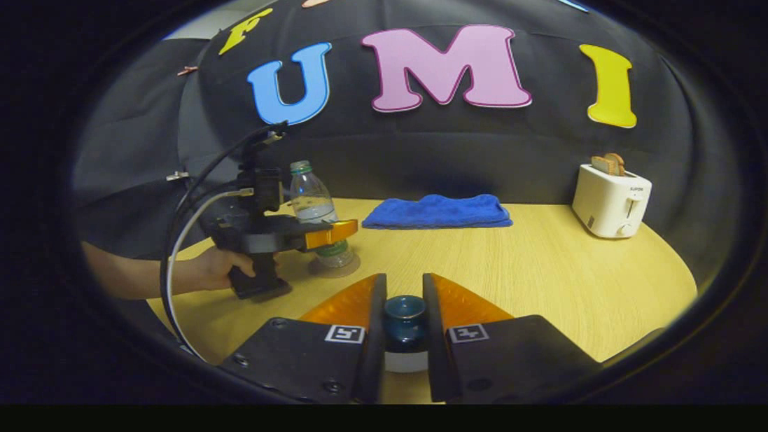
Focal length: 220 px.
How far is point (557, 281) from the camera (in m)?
0.280
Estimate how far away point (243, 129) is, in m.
0.672
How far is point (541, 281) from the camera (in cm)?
29.2
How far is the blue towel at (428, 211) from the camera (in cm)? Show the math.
Actual size ~ 35.6 cm
Opposite edges: (371, 212), (507, 210)
Size in the image = sqrt((507 - 371)**2 + (212 - 210)**2) = 136 px
Depth = focal length * actual size / size in the image = 220 * 35.6 / 136 = 57.6 cm
